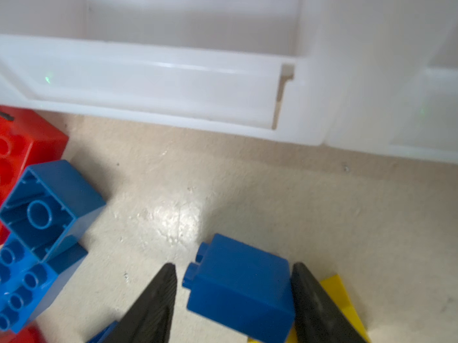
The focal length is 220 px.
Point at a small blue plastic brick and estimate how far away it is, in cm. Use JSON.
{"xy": [236, 280], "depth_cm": 8.6}
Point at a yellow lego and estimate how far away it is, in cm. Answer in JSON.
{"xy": [331, 284], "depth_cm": 10.2}
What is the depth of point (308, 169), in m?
0.10
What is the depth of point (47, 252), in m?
0.11
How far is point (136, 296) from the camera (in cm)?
12.6
